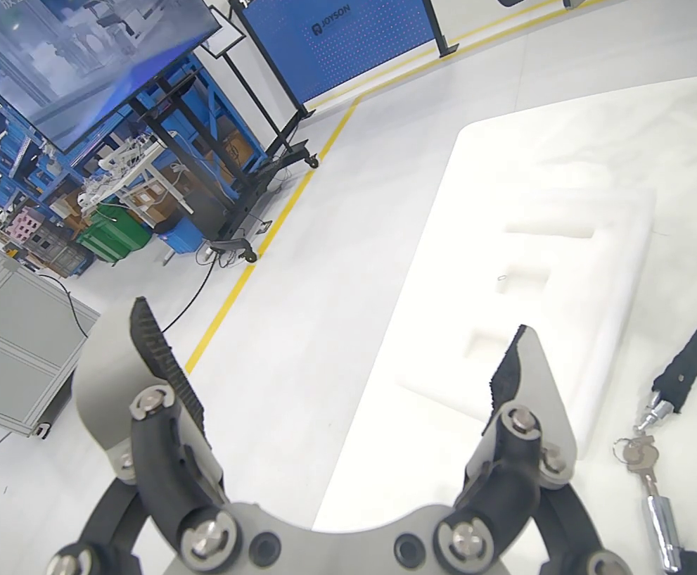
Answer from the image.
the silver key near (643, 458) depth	9.9 in
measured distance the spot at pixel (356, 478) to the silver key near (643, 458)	10.1 in
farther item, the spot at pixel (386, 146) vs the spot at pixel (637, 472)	The spot at pixel (386, 146)
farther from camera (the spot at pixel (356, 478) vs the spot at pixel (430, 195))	The spot at pixel (430, 195)
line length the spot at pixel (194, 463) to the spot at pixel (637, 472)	13.2 in
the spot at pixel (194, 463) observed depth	3.0 in
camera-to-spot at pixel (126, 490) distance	2.9 in
